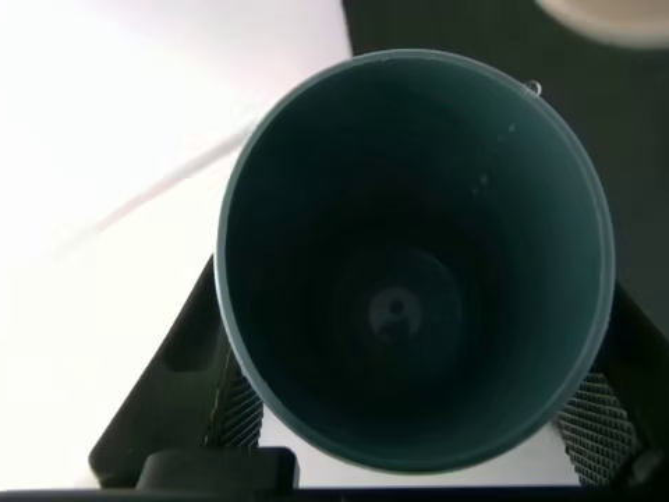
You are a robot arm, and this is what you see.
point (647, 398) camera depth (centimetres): 7.3
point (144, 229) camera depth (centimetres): 33.2
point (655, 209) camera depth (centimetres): 23.7
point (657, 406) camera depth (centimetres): 7.1
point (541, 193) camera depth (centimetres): 8.8
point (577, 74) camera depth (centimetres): 24.6
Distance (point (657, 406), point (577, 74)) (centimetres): 23.0
